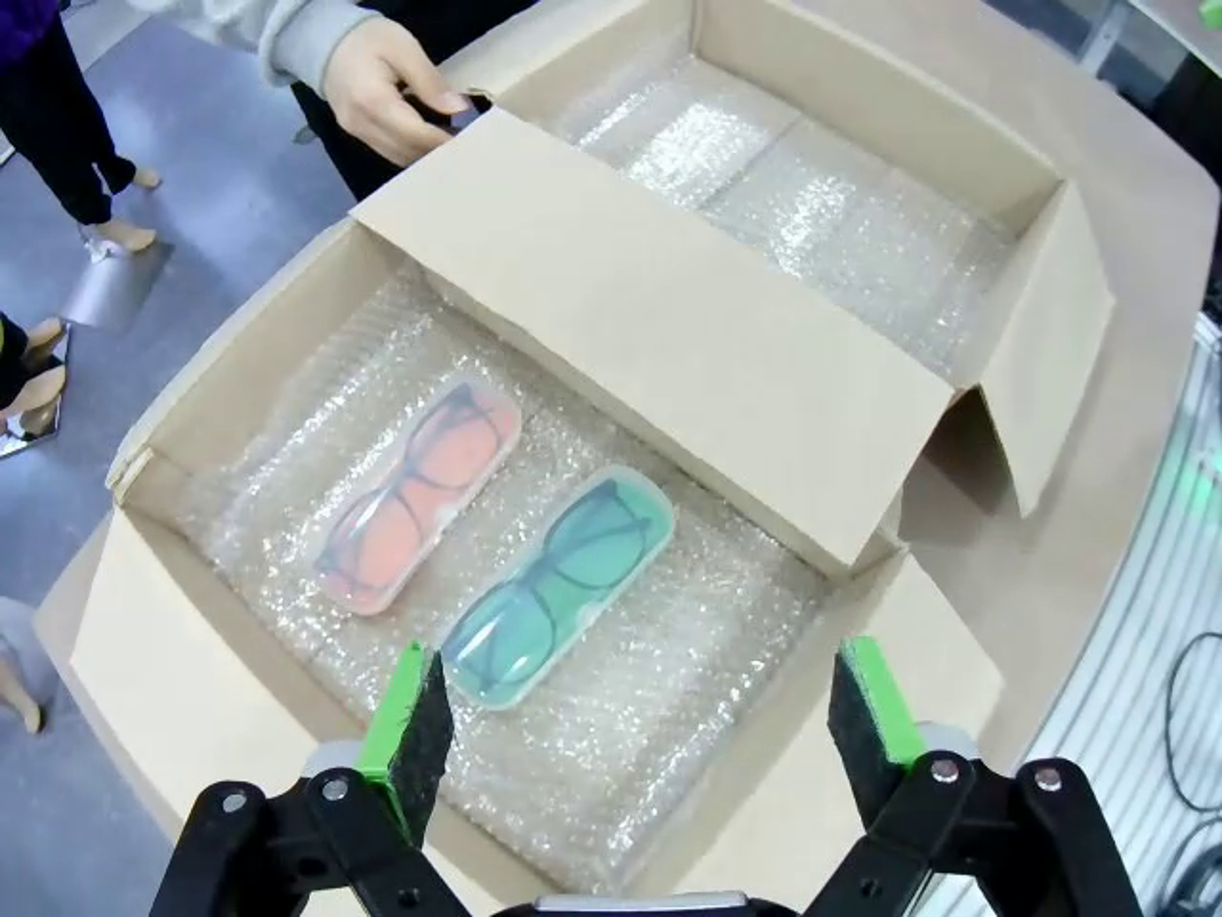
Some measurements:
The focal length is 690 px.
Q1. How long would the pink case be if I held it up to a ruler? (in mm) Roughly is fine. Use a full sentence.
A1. In real life, the pink case is about 172 mm long.

